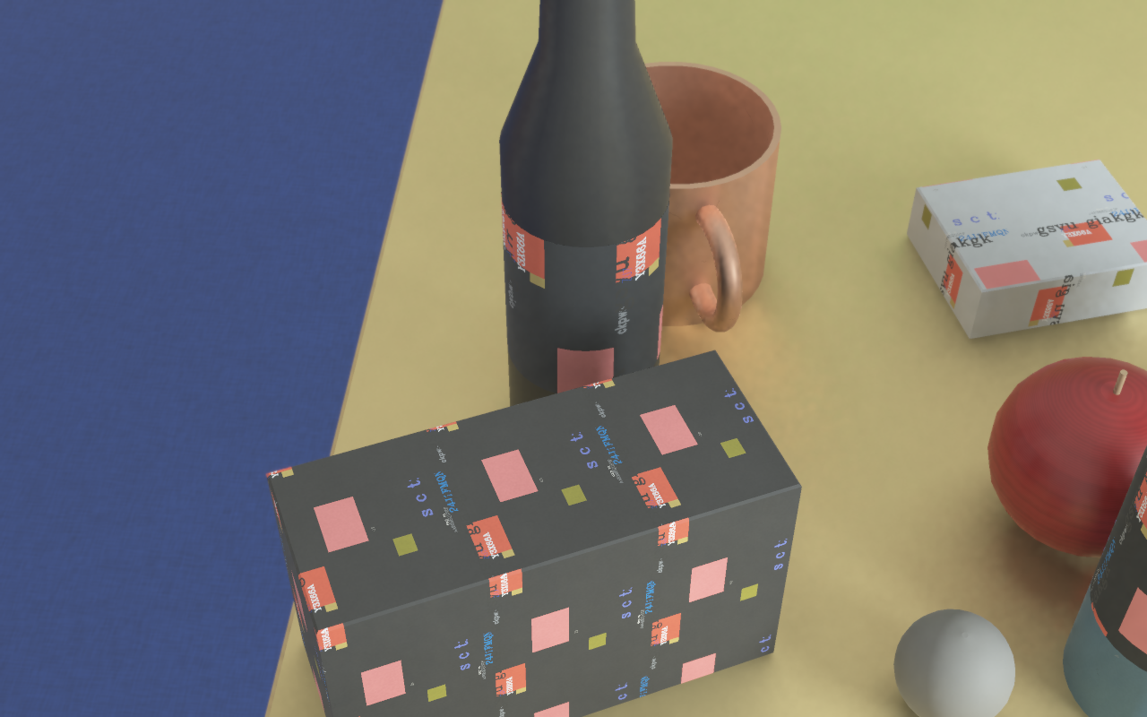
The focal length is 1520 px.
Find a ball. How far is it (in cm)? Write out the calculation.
Position in the image: (954, 666)
Opposite edges: (893, 662), (1013, 662)
Apparent size = 1013 − 893 = 120 px
Actual size ≈ 3.9 cm
Distance from the camera = focal length × actual size / apparent size = 1520 × 3.9 / 120 = 49.4 cm
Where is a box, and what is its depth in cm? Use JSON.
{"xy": [1032, 247], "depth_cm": 65.0}
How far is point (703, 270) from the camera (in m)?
0.64
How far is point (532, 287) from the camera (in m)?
0.54
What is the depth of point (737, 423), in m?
0.49
